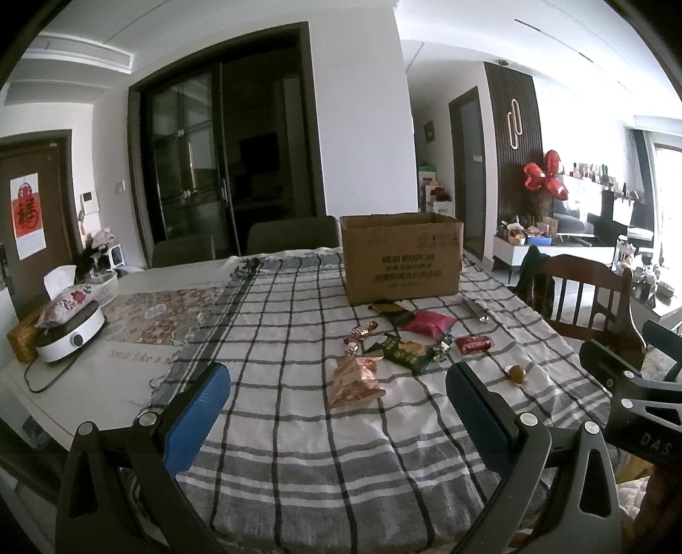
Input: depth from camera for the small red packet @ (473, 343)
Give it in inches.
Output: 12.9 inches
Input: depth from camera for the open cardboard box @ (401, 258)
Give it in inches.
Output: 18.3 inches
Input: depth from camera for the checked tablecloth @ (264, 341)
Give it in inches.
Output: 16.3 inches
Input: depth from camera for the green bag @ (405, 352)
Give it in inches.
Output: 13.4 inches
Input: depth from camera for the round brown ball @ (517, 374)
Give it in inches.
Output: 10.3 inches
Input: depth from camera for the pale orange bag @ (356, 382)
Give it in inches.
Output: 10.9 inches
